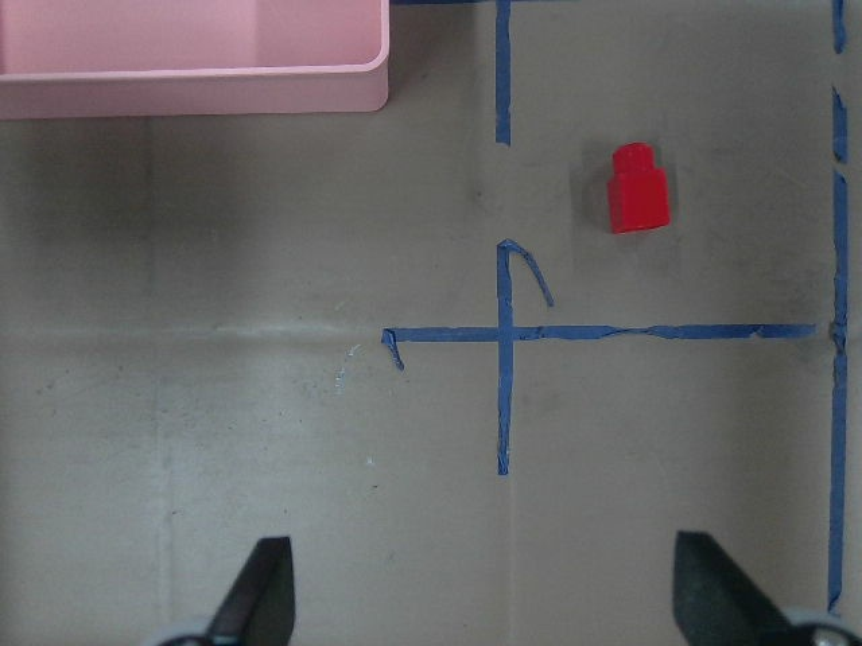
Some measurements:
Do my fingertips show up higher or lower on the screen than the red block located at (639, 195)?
lower
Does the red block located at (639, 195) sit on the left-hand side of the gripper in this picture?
no
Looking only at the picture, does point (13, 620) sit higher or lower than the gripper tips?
lower
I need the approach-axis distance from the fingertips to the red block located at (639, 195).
26.7 cm
